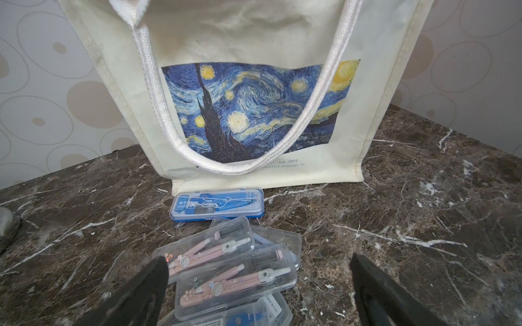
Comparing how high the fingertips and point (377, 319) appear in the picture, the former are higher.
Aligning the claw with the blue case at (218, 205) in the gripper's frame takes 69 mm left and 111 mm down.
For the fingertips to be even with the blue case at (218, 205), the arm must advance 182 mm.
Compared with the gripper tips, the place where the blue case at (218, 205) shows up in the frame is higher.
